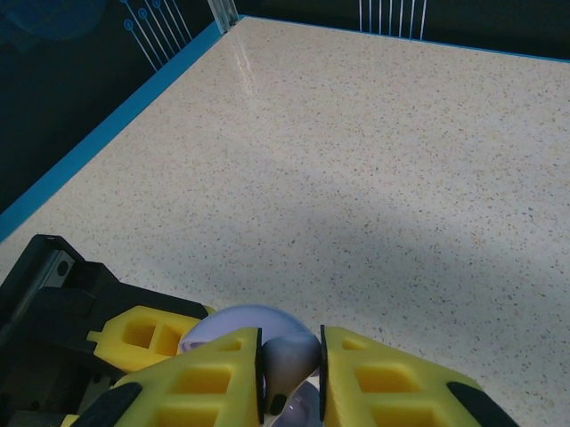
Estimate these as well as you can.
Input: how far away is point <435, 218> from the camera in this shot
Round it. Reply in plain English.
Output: Looks like 0.38 m.
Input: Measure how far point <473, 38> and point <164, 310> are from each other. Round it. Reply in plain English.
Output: Just about 0.62 m.
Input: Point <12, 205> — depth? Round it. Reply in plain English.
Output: That's 0.57 m.
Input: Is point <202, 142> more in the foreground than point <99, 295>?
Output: no
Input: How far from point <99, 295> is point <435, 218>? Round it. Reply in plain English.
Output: Approximately 0.35 m.
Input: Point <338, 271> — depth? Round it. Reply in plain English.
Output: Its depth is about 0.38 m.
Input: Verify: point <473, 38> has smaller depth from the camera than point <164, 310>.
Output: no
